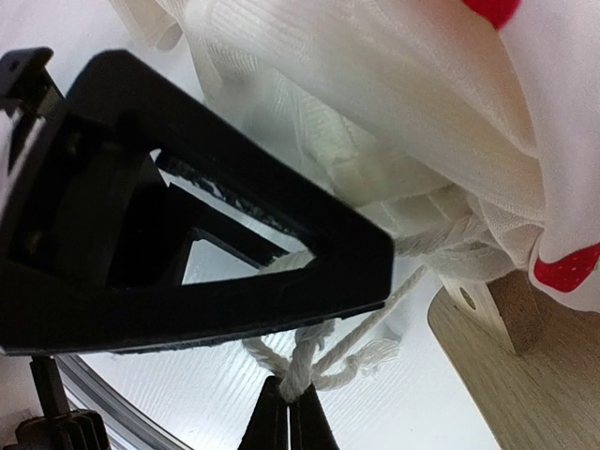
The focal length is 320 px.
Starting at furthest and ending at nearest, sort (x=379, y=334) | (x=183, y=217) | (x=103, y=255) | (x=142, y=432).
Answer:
(x=142, y=432)
(x=379, y=334)
(x=183, y=217)
(x=103, y=255)

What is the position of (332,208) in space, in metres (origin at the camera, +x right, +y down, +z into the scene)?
(0.008, -0.003, 0.064)

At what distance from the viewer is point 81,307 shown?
1.68 inches

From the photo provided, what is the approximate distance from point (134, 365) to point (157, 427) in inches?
2.14

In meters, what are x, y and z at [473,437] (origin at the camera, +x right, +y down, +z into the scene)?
(0.116, 0.136, 0.154)

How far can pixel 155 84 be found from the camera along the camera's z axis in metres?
0.056

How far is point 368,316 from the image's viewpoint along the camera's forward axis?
14.9 centimetres

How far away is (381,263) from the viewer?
6.5 centimetres

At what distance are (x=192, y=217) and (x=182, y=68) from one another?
10.9 cm

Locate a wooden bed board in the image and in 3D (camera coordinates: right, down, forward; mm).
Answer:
(525, 375), at (70, 45, 73)

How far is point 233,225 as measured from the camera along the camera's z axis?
0.122 m

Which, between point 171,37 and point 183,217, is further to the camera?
point 171,37

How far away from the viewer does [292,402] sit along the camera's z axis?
0.078 meters

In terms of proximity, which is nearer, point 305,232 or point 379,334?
point 305,232

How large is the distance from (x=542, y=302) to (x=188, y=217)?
0.125m

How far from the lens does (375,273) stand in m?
0.064

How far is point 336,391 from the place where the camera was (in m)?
0.167

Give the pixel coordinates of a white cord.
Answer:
(323, 361)

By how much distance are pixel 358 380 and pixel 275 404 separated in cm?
10.6
